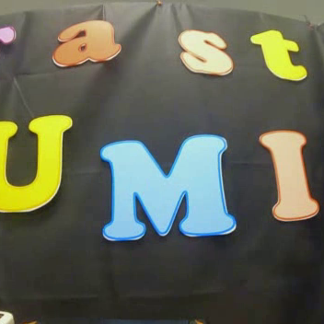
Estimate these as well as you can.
Of the surface at (73, 36) and the surface at (128, 167), the camera is closer to the surface at (128, 167).
Of the surface at (144, 111) and the surface at (118, 228), the camera is closer to the surface at (118, 228).
Of the surface at (67, 287) and the surface at (242, 174), the camera is closer to the surface at (67, 287).
The range from the camera to the surface at (238, 207) is 32.3 inches.
From the surface at (67, 287) to the surface at (238, 207) it is 20.8 inches.
The surface at (73, 36) lies at a distance from the surface at (144, 111) of about 18.2 inches.
